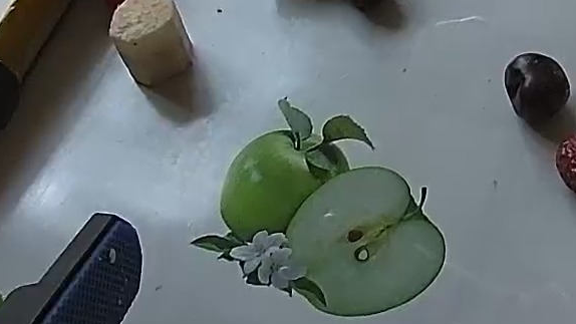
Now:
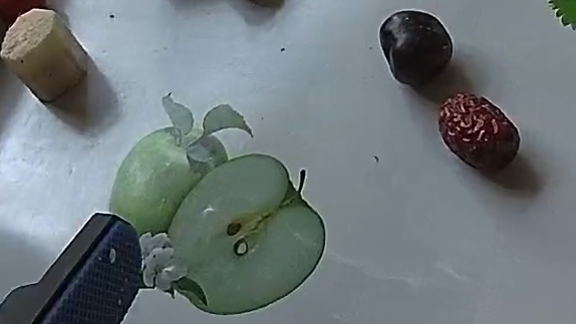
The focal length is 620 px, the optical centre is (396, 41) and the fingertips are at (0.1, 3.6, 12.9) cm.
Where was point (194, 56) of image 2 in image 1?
[311, 64]
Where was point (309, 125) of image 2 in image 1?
[431, 146]
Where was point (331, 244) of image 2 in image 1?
[451, 258]
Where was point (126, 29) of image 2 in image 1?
[236, 26]
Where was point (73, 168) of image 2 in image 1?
[179, 157]
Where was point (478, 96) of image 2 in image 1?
out of view
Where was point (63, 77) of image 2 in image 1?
[171, 65]
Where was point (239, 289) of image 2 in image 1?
[359, 293]
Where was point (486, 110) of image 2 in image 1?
out of view
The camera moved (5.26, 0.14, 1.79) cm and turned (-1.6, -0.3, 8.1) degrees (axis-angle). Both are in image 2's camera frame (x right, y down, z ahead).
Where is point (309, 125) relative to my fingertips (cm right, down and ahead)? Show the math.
Same point in image 1: (431, 146)
Lens distortion: small
With the camera's turn undone = (431, 146) rotated by (1.6, 0.3, -8.1) degrees = (447, 122)
Disparity in x = 447 - 309 = 138 px
Pixels from centre = 447 - 396 = 51 px
Depth = (focal length × move right - pixels from centre × move ahead) / disparity = (620 × 5.26 - 51 × 1.79) / 138 = (3261.2 - 91.29) / 138 = 3169.91 / 138 = 23.0 cm
Right of the camera = (x - centre x) × depth / focal length = (309 - 396) × 23.0 / 620 = -3.2 cm
Down from the camera = (y - centre y) × depth / focal length = (125 - 41) × 23.0 / 620 = 3.1 cm
Offset = (right, down, depth) - fingertips = (-3.2, 3.1, 23.0) - (0.1, 3.6, 12.9) = (-3.3, -0.5, 10.1) cm
Between the fingers? no
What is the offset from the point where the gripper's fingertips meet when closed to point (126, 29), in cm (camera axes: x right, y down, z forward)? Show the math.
Same point in image 1: (236, 26)
Lens distortion: too large to triangulate
Depth ≈ 27.7 cm
Right of the camera ≈ -12.9 cm
Down from the camera ≈ -0.6 cm
Offset = (right, down, depth) - fingertips = (-12.9, -0.6, 27.7) - (0.1, 3.6, 12.9) = (-13.0, -4.2, 14.8) cm
Between the fingers? no
